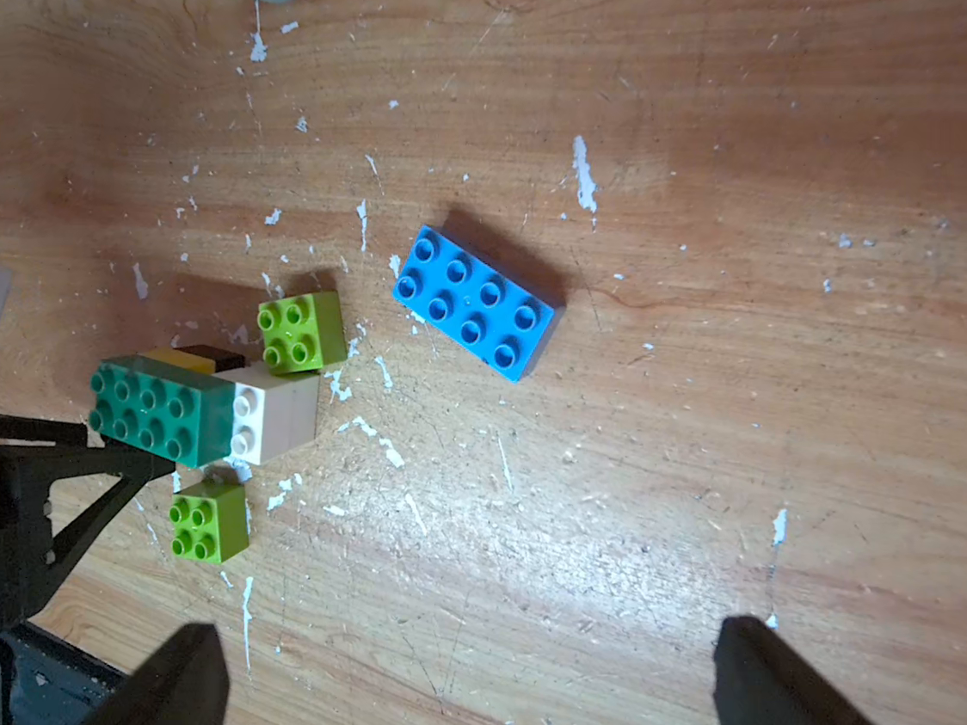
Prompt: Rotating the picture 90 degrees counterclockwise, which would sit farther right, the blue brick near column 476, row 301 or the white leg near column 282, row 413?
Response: The white leg

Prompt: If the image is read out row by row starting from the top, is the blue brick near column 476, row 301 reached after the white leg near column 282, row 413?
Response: No

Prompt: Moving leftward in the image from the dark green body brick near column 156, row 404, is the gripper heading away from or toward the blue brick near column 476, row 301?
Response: Away from

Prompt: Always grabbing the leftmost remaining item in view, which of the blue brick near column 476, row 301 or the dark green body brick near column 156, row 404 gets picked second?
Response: The blue brick

